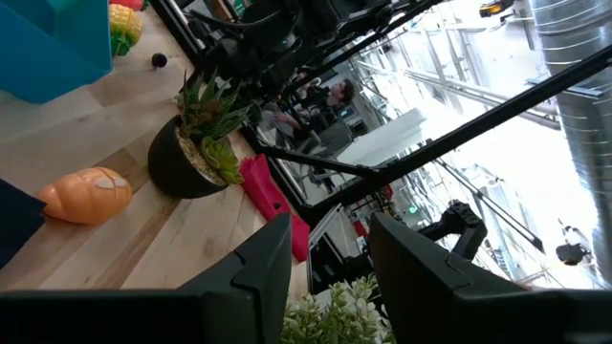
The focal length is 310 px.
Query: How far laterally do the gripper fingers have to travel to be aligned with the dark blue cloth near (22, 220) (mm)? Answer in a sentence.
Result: The side offset from the fingertips to the dark blue cloth near (22, 220) works out to 192 millimetres left.
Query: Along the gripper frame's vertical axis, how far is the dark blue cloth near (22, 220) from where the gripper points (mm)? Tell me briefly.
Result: It's 39 millimetres down in the gripper's frame.
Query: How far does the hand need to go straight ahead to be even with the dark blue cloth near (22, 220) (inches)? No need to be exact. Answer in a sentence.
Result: The axial distance from the jaws to the dark blue cloth near (22, 220) is 3 inches.
